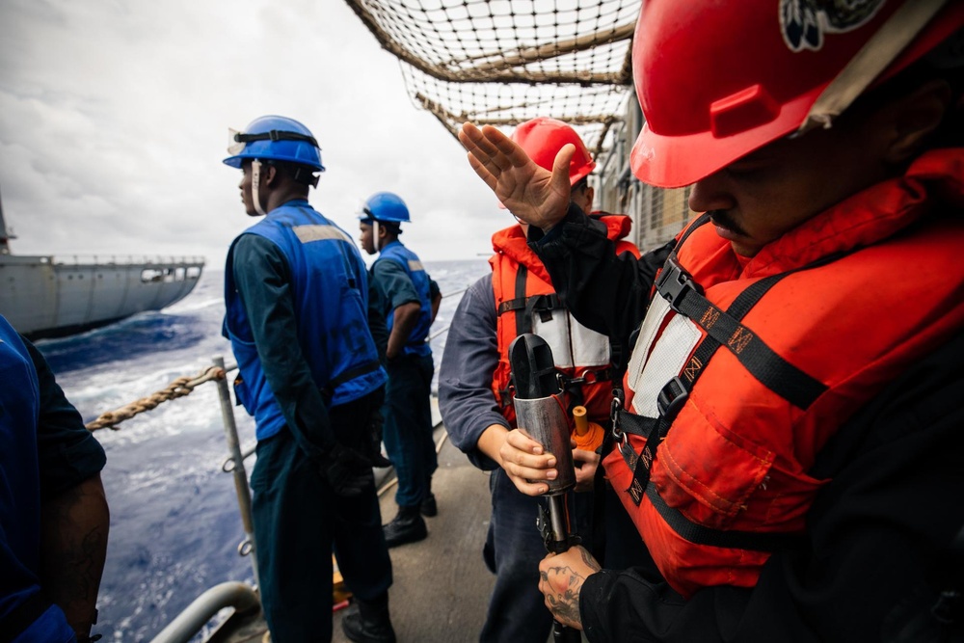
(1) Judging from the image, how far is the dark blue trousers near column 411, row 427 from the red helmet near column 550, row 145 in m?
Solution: ~1.61 metres
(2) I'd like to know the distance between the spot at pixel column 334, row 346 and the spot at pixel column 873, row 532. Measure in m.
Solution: Straight line: 1.46 metres.
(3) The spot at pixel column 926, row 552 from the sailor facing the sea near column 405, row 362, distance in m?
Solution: Approximately 2.20 metres.
